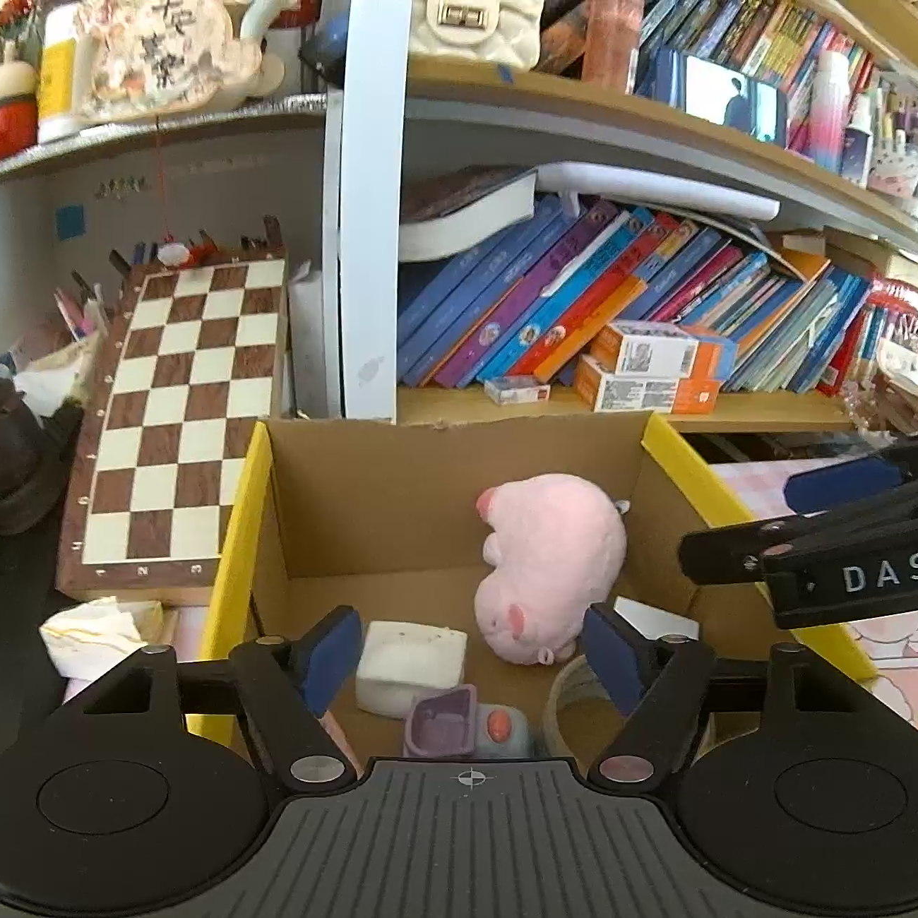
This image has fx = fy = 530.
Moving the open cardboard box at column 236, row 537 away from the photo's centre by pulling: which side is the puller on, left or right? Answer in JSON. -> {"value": "left"}
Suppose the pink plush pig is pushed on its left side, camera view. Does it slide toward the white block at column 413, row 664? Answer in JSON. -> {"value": "no"}
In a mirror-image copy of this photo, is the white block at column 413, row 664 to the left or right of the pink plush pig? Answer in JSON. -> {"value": "right"}
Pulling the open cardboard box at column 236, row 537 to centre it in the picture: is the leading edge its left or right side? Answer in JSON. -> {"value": "right"}
